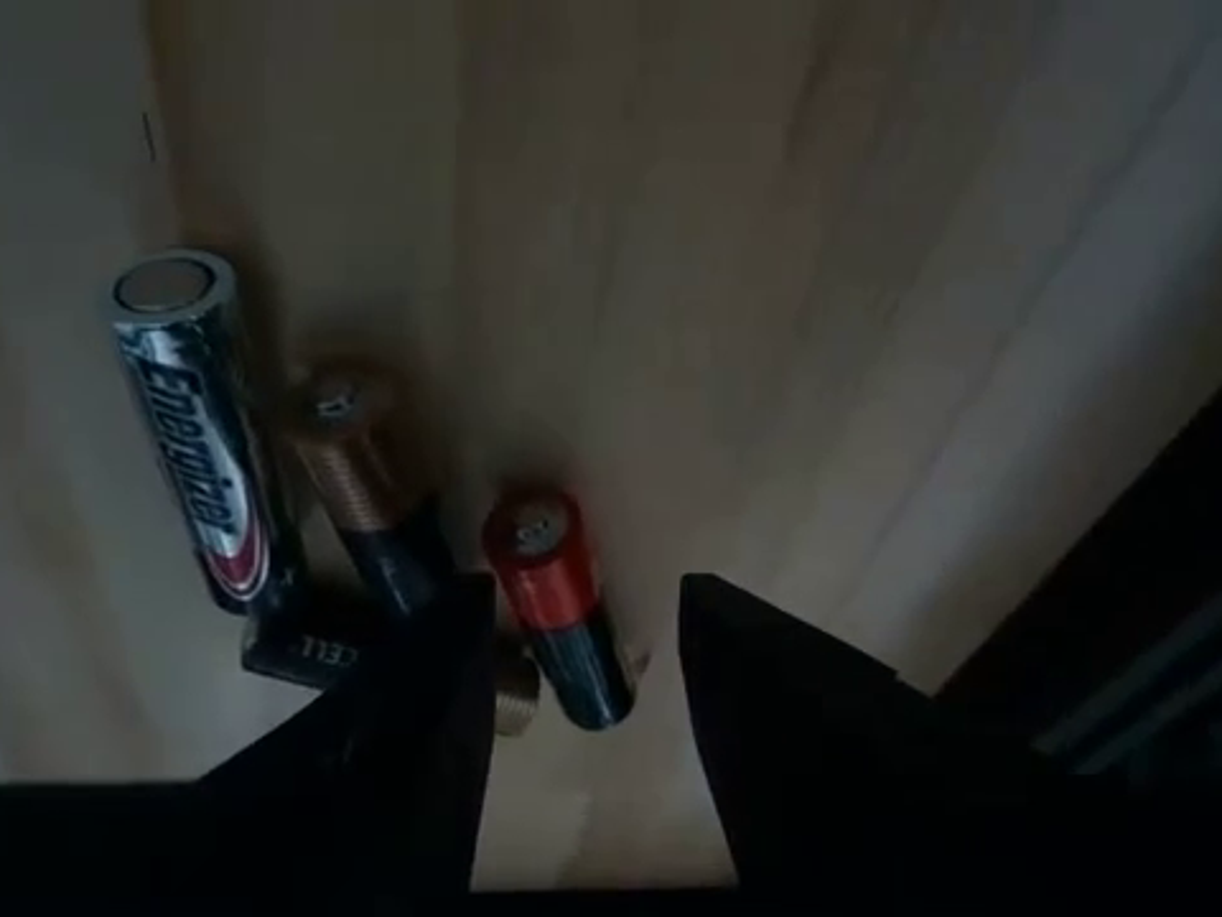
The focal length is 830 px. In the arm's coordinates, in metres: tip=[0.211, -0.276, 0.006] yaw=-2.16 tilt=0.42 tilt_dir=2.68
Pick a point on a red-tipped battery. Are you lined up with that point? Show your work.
Red-tipped battery: pixel (538, 551)
Spot straight below the gripper: (575, 565)
Offset right in the picture: about -0.005 m
Offset up in the picture: about 0.002 m
Picture right, in the arm's axes = (cos(yaw), sin(yaw)) = (cos(-2.16), sin(-2.16)) = (-0.556, -0.831)
Picture up, in the arm's axes = (-sin(yaw), cos(yaw)) = (0.831, -0.556)
Move = offset right * picture right + offset up * picture up = -0.005 * (-0.556, -0.831) + 0.002 * (0.831, -0.556) = (0.004, 0.003) m
Target = tip + move = (0.211, -0.276) + (0.004, 0.003) = (0.215, -0.273) m
Distance to move = sqrt(0.004^2 + 0.003^2) = 0.005 m
Lined up (within 0.02 m)? 0.005 < 0.02, so yes
